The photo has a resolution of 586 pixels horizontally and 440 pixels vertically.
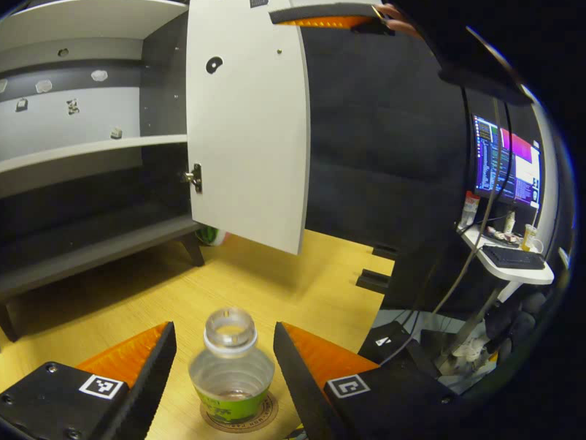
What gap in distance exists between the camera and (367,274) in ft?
1.78

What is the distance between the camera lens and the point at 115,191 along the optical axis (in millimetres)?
493

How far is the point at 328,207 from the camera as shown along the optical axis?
1.26m

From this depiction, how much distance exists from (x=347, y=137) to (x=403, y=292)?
1.06 m

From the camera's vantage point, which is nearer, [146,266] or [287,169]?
[287,169]

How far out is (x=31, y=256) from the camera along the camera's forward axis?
21.9 centimetres

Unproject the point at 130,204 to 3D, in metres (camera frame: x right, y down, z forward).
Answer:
(-0.440, -0.054, 0.528)

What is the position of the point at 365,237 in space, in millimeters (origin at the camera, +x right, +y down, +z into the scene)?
(430, 108, 1326)

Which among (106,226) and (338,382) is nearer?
(338,382)

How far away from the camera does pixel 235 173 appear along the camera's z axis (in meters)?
0.36

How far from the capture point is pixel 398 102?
952mm

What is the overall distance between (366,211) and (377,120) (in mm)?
556

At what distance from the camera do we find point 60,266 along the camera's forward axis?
231 millimetres

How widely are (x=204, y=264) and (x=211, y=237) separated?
8.3cm

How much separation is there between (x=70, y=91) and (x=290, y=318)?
80.5 centimetres

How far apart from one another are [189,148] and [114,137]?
0.30m

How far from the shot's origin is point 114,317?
0.32 meters

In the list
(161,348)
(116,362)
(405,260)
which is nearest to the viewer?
(116,362)

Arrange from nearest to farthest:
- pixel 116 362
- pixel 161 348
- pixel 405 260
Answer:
pixel 116 362 < pixel 161 348 < pixel 405 260

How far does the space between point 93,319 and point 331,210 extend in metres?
1.19

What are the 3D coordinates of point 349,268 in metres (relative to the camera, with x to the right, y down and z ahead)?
(0.154, 0.141, 0.596)

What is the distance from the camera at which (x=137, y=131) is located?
521 millimetres
